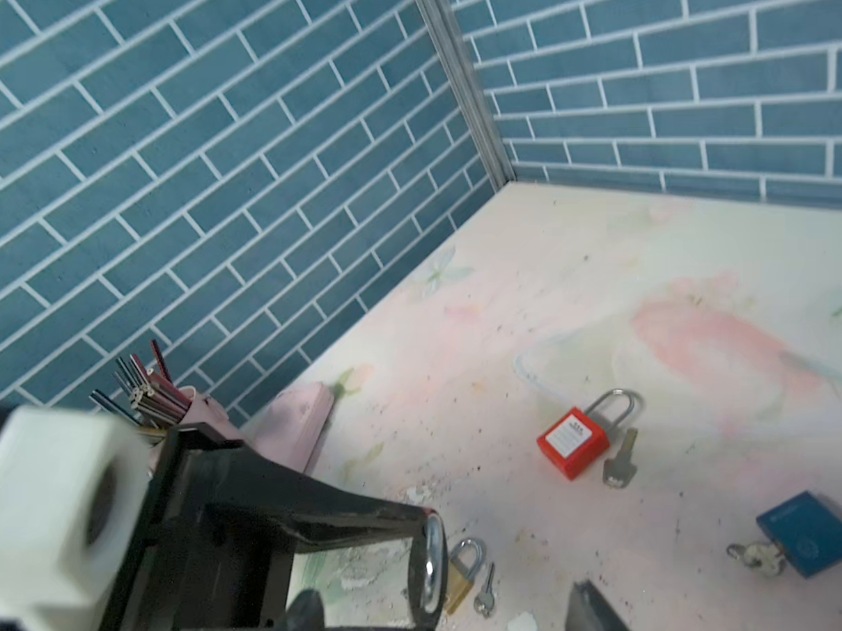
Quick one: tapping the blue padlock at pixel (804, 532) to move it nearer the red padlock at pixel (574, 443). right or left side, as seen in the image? right
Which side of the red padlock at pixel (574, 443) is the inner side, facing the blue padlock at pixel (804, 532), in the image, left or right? right
